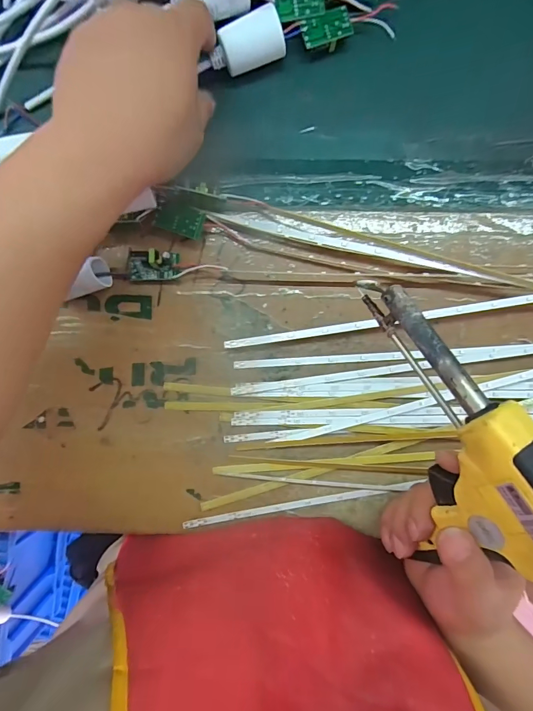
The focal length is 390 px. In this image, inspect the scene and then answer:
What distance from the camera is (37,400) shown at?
31.6cm

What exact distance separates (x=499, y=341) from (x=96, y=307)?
322mm

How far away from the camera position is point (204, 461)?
31.5cm

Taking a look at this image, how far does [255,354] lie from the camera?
0.312m

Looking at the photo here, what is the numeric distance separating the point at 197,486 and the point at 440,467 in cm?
18.4

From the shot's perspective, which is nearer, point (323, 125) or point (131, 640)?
point (131, 640)

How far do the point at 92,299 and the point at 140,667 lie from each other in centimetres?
25.0

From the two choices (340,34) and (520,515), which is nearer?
(520,515)

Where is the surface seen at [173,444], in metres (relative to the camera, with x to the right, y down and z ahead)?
(-0.076, 0.074, 0.315)

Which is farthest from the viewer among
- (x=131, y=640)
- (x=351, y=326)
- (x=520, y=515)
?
(x=351, y=326)

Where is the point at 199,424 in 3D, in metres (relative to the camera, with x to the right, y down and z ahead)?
(-0.056, 0.057, 0.316)

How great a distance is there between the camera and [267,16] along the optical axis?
0.287m

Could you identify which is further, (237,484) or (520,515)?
(237,484)

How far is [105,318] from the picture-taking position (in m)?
0.313

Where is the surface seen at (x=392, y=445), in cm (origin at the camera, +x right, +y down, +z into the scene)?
(10.0, 7.2, 31.0)

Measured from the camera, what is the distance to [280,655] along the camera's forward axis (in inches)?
7.45

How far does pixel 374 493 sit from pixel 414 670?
117 mm

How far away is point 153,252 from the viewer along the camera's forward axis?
0.296 meters

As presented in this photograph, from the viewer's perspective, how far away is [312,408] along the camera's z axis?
12.37 inches

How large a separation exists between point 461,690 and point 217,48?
0.453 metres

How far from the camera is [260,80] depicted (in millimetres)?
310

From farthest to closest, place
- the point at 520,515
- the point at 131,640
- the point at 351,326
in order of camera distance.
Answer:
the point at 351,326, the point at 131,640, the point at 520,515

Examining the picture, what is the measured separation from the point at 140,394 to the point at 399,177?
267 mm
